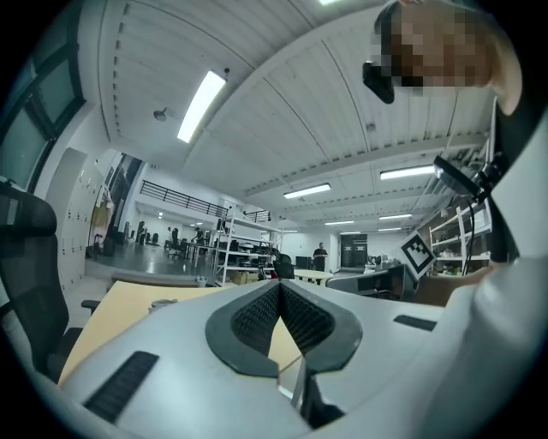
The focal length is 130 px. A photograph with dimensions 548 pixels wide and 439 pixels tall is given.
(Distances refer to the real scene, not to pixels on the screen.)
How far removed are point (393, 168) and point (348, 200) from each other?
179.1 centimetres

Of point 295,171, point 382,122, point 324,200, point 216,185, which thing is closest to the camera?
point 382,122

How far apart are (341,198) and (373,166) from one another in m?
1.659

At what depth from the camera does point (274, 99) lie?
1.272 metres

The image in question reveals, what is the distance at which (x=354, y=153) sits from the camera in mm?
1963

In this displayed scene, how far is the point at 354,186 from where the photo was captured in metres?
2.989

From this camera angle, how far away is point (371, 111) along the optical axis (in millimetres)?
1142

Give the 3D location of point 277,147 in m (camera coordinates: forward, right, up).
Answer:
(2.123, 0.017, 1.232)

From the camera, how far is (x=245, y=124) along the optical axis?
167.1 centimetres

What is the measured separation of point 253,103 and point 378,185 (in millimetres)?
3248

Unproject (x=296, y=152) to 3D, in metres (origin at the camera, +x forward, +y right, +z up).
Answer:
(2.178, 0.357, 1.183)

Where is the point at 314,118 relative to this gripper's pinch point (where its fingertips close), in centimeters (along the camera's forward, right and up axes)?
(136.8, 50.7, 140.4)

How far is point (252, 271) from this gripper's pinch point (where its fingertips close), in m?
3.720

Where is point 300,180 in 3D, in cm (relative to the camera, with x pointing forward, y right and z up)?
(277.1, 53.2, 82.3)

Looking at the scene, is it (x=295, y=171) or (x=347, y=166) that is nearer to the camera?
(x=347, y=166)

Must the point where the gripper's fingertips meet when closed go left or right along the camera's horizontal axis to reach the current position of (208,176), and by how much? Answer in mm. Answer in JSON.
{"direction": "left", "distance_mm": 1817}

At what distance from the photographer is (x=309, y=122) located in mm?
1544

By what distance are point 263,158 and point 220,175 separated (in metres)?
1.432

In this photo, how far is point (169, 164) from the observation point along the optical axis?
7.811 feet

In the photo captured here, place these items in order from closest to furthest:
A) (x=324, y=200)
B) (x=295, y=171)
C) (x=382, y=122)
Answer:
(x=382, y=122), (x=295, y=171), (x=324, y=200)

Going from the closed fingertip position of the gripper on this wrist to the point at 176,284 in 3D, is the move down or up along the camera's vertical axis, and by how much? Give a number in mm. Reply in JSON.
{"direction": "down", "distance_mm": 1317}

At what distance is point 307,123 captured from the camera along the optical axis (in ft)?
5.129

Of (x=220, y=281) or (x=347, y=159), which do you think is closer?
(x=347, y=159)

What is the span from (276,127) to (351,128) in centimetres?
110.3

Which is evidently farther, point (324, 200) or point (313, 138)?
point (324, 200)

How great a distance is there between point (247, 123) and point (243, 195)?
2453 mm

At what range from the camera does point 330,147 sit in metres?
1.953
